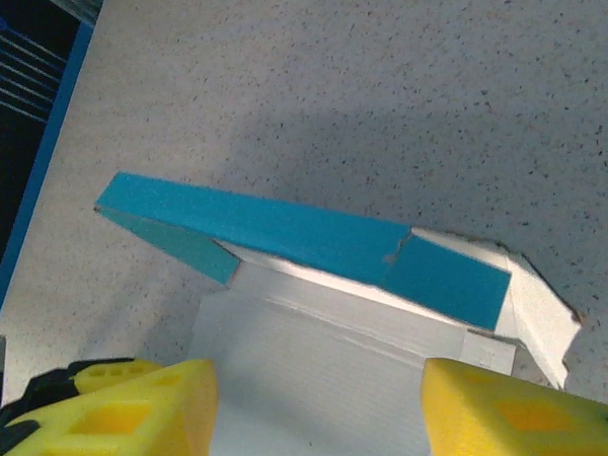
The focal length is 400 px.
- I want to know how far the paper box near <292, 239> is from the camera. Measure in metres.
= 0.154
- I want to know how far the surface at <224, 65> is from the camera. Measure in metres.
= 0.428
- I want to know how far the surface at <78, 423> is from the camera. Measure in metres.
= 0.066
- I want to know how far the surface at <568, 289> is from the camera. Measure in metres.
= 0.212
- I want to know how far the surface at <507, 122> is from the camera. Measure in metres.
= 0.253
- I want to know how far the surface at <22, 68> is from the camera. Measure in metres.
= 0.630
